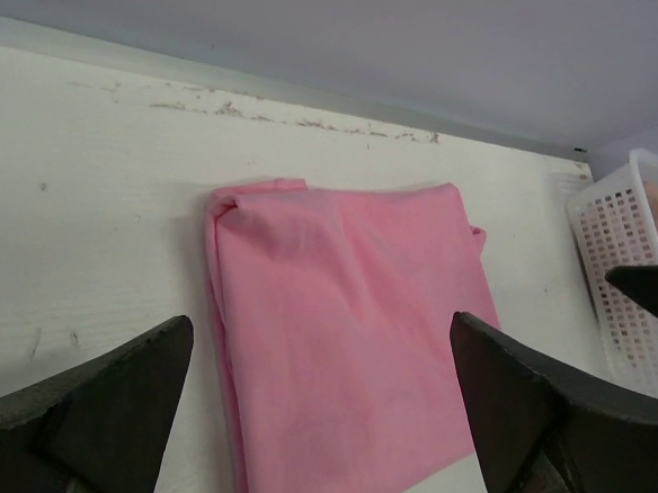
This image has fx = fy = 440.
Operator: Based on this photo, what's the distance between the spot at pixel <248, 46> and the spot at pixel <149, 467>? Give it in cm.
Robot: 27
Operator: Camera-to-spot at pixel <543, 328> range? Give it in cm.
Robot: 50
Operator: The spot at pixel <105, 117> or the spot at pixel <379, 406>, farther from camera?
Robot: spot at pixel <379, 406>
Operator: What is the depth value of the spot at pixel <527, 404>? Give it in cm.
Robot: 9
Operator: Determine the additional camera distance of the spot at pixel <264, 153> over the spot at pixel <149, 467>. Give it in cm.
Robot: 19
